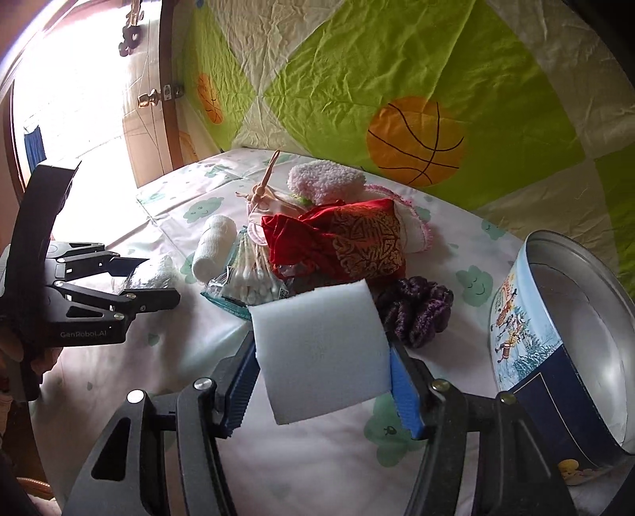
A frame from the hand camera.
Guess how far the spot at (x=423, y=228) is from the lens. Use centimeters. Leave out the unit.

24.4

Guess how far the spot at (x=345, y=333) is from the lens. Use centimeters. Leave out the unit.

10.1

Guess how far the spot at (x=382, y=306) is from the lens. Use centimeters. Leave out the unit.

17.0

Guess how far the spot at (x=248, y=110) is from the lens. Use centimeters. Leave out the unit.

43.4

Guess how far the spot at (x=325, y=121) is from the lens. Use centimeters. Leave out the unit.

35.1

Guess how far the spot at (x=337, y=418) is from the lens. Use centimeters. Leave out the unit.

12.5

